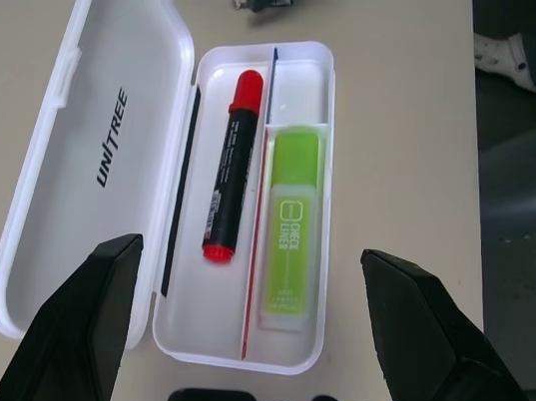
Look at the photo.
Tell me the width of the marker in the real world.
Approximately 17 mm.

Depth reading at the highlighter?
Approximately 209 mm.

